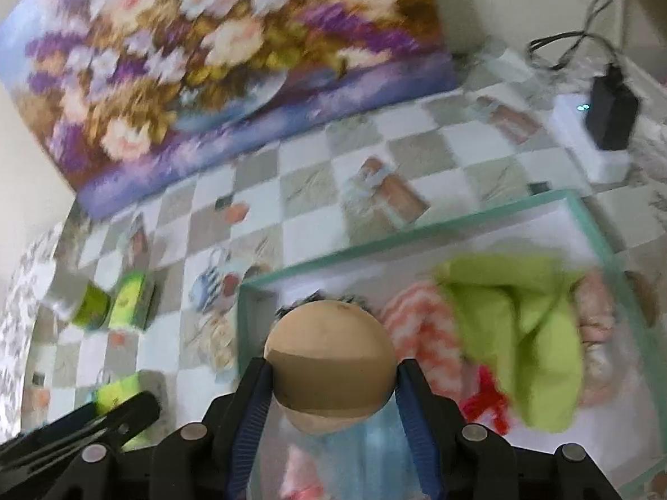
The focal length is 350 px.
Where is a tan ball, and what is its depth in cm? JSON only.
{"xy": [330, 362], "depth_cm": 11.3}
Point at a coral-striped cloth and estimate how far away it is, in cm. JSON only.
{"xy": [419, 322], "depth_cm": 22.2}
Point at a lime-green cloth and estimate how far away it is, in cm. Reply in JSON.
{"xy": [520, 322], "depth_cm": 20.7}
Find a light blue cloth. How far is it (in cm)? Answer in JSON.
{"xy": [373, 464], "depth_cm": 17.7}
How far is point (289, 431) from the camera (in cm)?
24.0
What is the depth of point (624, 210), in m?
0.237
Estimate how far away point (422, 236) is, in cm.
26.5
